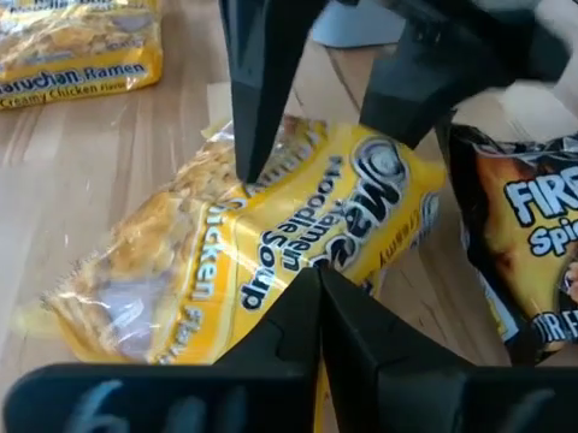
> How far away does pixel column 454, row 343 sit from the point where this was shot (m)? Just the number.
0.152
> What's the depth of pixel column 383, row 160 in this frame (m)? Just the number.
0.136
> How far off is pixel column 193, row 308 from whoever took this picture (m)? Just the number.
0.118
> which one closer to camera, pixel column 553, row 360 or pixel column 101, row 153?
pixel column 553, row 360
> How far back from the lens is pixel column 330, row 267 (m)? Just the number.
0.107
> What's the spatial distance between pixel column 39, row 55 and pixel column 454, row 343 (m)? Just the number.
0.271
> What's the range from the camera to pixel column 39, row 55 (m)? Just the number.
0.231
> From pixel column 383, row 160, how far is pixel column 101, row 153 (m)? Just the number.
0.164
